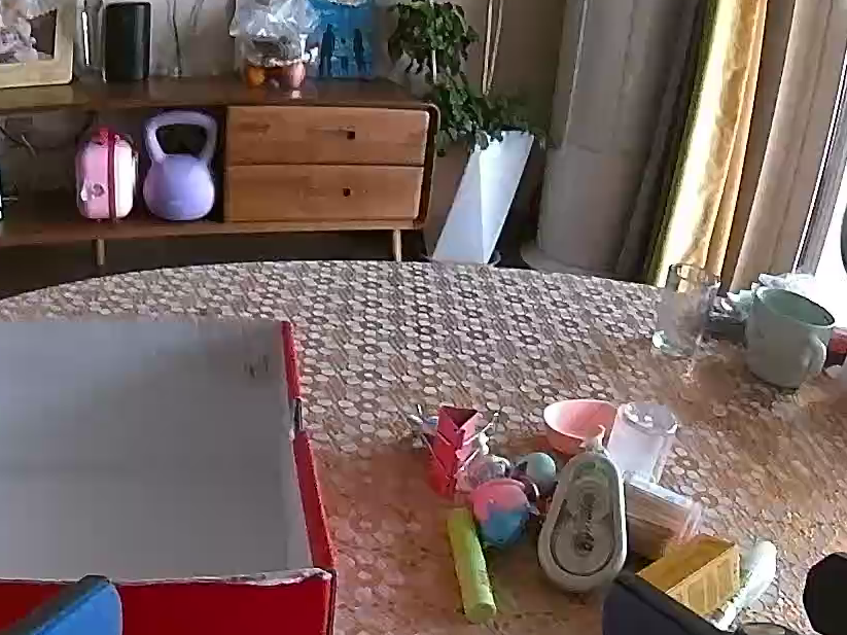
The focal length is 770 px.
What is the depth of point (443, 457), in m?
0.488
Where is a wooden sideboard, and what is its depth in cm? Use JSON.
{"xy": [64, 208], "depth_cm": 183.1}
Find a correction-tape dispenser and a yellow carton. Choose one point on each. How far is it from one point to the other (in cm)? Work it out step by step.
Correction-tape dispenser: at (586, 522), depth ≈ 42.3 cm
Yellow carton: at (692, 573), depth ≈ 37.7 cm
Offset in the image plane ≈ 5.4 cm
Depth offset = 42.3 - 37.7 = 4.6 cm
Straight-line distance = sqrt(offset in the image plane^2 + depth offset^2) = sqrt(5.4^2 + 4.6^2) = 7.1 cm
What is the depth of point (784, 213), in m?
1.760
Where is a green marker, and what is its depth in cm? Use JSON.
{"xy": [472, 565], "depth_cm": 41.3}
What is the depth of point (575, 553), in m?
0.418
